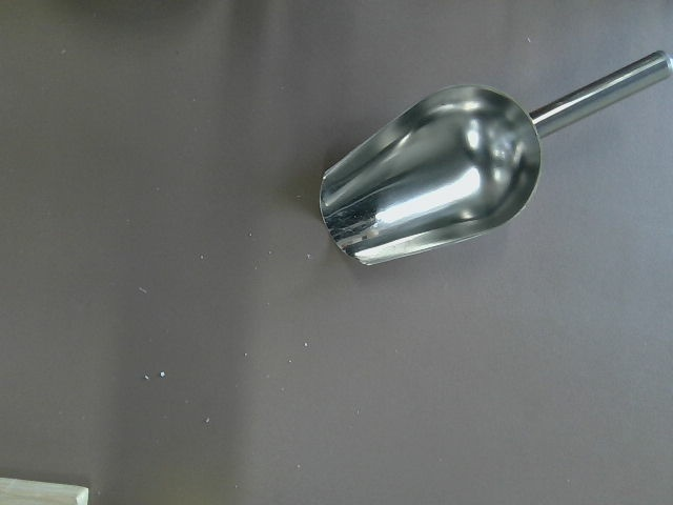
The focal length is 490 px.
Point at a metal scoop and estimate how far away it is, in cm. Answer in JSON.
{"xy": [449, 170], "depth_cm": 32.4}
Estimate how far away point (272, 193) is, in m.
0.34
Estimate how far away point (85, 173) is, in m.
0.34
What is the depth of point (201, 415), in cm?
34.2
